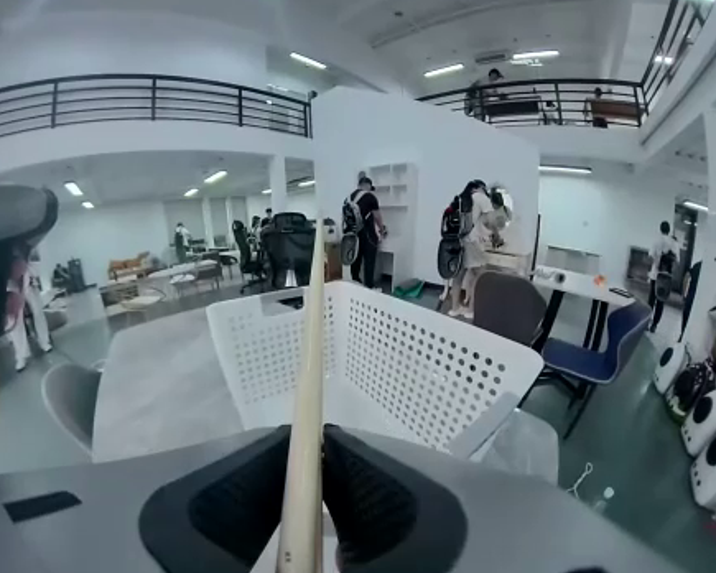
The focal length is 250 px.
> What's the distance from my viewpoint to the railings at column 130, row 96?
Options: 0.95 m | 1.96 m | 4.07 m
1.96 m
> Can you tell how far the spot at column 186, row 163 is from the camera?
Options: 1.73 m | 3.14 m
3.14 m
> Depth of the spot at column 297, row 83 from the viewer?
Options: 37.24 m | 4.62 m | 18.57 m | 9.27 m
4.62 m
> How far does the spot at column 120, row 152 lie from the point of view of this shot?
Options: 3.50 m | 2.01 m | 1.15 m | 0.66 m
2.01 m
> In terms of distance to the camera, which is greater: the spot at column 290, row 76 or the spot at column 412, row 135?
Options: the spot at column 412, row 135 | the spot at column 290, row 76
the spot at column 290, row 76
> what's the real distance the spot at column 412, row 135 to the railings at column 130, row 96
Options: 5.78 m | 3.84 m
3.84 m
